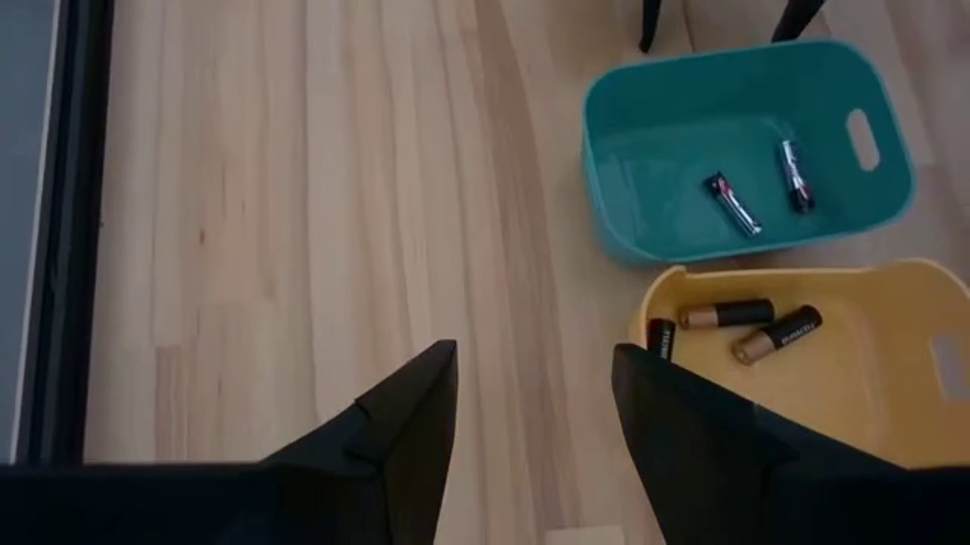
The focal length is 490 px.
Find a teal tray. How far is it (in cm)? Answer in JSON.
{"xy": [622, 182], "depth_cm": 29.7}
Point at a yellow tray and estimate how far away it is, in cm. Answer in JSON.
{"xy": [822, 385], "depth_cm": 26.7}
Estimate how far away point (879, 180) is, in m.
0.252
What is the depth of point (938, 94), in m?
0.309
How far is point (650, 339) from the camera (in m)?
0.269
